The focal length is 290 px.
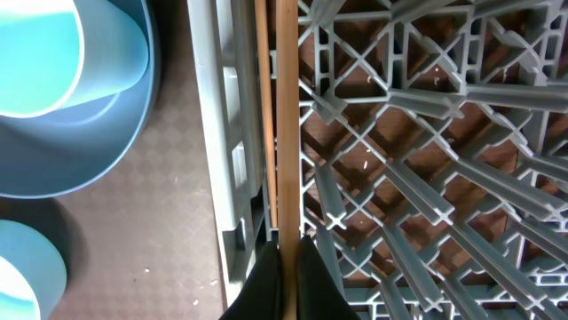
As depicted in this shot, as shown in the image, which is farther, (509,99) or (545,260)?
(545,260)

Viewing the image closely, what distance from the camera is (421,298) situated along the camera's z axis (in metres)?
0.159

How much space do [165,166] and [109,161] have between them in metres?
0.044

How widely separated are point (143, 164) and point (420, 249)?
24.3 centimetres

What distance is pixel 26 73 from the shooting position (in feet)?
0.534

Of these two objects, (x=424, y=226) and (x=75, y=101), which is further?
(x=424, y=226)

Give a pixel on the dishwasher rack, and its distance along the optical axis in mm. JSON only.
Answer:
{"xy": [426, 133], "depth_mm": 208}

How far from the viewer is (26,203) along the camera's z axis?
0.252 meters

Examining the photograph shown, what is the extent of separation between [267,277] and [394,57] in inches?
6.86

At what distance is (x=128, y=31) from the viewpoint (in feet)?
0.576

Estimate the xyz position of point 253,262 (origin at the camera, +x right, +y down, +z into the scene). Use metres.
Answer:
(-0.017, 0.063, 0.173)

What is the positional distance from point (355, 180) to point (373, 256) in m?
0.071

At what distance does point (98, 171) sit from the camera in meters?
0.200

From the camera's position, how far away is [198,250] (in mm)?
258

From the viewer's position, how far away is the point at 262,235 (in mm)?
226

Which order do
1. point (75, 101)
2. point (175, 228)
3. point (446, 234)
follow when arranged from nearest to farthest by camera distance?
point (75, 101) → point (446, 234) → point (175, 228)

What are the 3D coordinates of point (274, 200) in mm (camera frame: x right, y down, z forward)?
(-5, 32, 220)

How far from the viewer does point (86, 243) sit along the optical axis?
26.1cm
